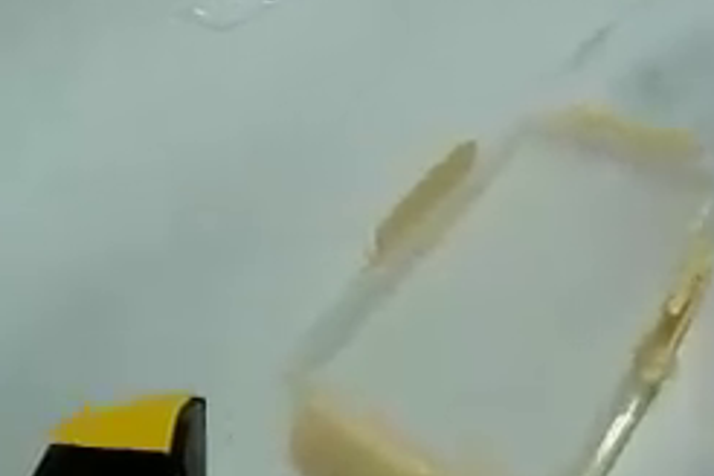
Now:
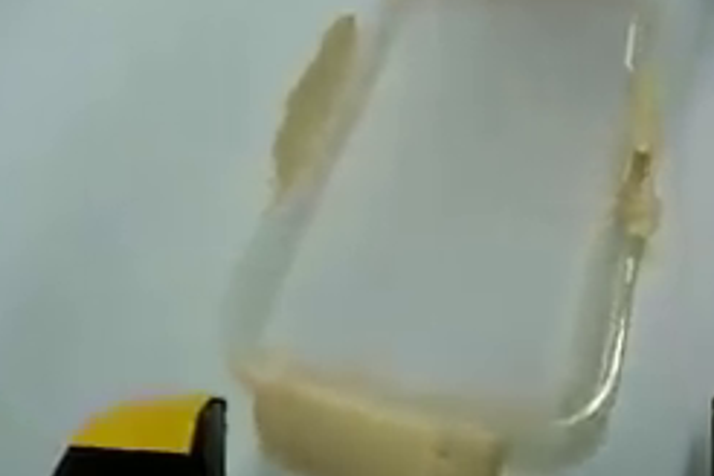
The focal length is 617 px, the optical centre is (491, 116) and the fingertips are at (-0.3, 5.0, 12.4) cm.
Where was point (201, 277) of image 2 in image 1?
[282, 312]
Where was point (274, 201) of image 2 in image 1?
[363, 272]
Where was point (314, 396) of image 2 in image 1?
[345, 428]
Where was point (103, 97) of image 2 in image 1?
[236, 137]
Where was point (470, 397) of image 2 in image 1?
[471, 462]
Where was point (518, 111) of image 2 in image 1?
[587, 254]
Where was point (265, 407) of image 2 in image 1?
[304, 426]
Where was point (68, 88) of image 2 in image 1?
[205, 118]
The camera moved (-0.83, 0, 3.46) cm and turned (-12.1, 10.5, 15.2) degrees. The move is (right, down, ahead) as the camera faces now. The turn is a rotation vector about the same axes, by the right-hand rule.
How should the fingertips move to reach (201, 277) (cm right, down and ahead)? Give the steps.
Match in image 1: (282, 312)
Lens distortion: too large to triangulate
Depth by eye ≈ 17.4 cm
Right of the camera ≈ -9.1 cm
Down from the camera ≈ 5.0 cm
Offset = (right, down, depth) − fingertips = (-9.1, 5.0, 17.4) − (-0.3, 5.0, 12.4) = (-8.8, 0.0, 5.0) cm
Between the fingers? no
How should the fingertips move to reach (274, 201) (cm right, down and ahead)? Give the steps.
Match in image 1: (363, 272)
Lens distortion: too large to triangulate
Depth by eye ≈ 19.0 cm
Right of the camera ≈ -7.0 cm
Down from the camera ≈ 2.8 cm
Offset = (right, down, depth) − fingertips = (-7.0, 2.8, 19.0) − (-0.3, 5.0, 12.4) = (-6.7, -2.2, 6.6) cm
Between the fingers? no
